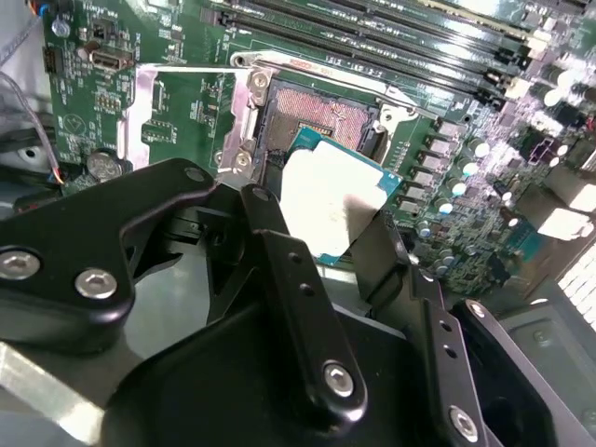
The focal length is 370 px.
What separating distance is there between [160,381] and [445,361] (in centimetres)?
6.0

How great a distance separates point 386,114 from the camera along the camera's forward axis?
0.645 ft

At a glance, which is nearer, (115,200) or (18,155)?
(115,200)

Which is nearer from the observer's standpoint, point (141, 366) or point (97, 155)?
point (141, 366)

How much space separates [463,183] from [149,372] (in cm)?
20.5

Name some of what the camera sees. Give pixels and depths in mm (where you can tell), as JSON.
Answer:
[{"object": "thin wire lever", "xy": [425, 113]}, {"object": "cpu cover", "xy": [142, 107], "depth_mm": 150}]

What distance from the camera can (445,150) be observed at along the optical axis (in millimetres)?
205

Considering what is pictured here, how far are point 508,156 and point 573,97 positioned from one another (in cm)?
4.1

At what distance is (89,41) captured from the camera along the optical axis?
0.589 ft

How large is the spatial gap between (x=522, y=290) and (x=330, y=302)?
0.704ft

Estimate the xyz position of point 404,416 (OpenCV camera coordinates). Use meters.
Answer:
(0.021, 0.038, 0.071)

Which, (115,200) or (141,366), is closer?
(141,366)

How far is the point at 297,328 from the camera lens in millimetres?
69

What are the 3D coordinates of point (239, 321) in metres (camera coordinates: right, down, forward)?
(-0.012, 0.020, 0.075)

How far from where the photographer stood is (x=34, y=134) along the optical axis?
22.4 centimetres

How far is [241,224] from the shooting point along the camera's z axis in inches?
4.20

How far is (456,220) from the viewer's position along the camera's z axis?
24.0cm

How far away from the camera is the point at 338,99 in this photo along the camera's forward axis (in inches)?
7.63
